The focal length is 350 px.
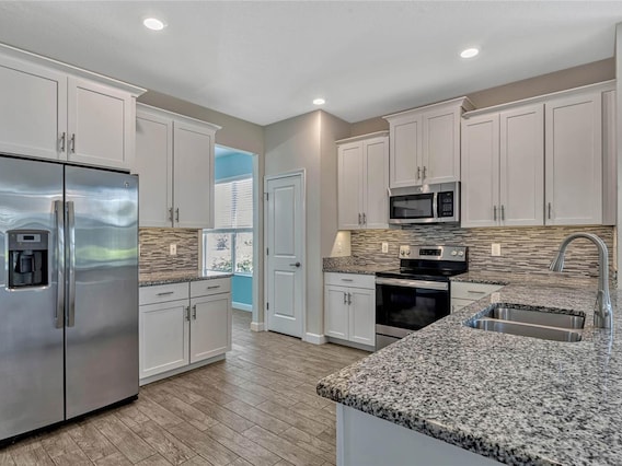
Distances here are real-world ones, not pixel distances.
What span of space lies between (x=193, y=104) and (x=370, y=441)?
13.2 ft

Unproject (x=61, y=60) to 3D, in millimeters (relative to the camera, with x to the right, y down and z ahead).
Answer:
(-2161, -1495, 2945)

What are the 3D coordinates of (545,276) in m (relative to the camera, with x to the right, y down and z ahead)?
(2.18, 0.40, 3.37)

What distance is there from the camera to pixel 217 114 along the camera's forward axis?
4284 millimetres

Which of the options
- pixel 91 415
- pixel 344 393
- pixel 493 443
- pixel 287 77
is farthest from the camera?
pixel 287 77

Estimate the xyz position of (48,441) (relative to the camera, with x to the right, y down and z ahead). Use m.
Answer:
(-1.67, 1.33, 2.16)

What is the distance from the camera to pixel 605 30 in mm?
2702

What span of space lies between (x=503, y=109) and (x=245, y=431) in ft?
11.5

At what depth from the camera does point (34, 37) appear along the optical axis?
2578 millimetres

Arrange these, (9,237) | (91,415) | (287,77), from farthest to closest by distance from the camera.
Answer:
(287,77)
(91,415)
(9,237)

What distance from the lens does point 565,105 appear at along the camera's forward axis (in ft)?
10.1

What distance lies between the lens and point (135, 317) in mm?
2694

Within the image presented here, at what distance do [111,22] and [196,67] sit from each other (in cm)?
78

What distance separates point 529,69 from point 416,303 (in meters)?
2.42

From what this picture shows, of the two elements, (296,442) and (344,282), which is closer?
(296,442)

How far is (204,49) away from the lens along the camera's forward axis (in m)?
2.80

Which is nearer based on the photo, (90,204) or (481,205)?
(90,204)

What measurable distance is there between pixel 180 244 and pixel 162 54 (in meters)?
1.88

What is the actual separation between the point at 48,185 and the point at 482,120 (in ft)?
12.2

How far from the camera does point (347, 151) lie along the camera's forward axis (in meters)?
4.44

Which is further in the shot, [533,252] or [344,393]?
[533,252]

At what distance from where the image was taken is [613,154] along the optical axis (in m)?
2.88

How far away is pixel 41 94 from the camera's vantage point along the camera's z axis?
7.68 feet
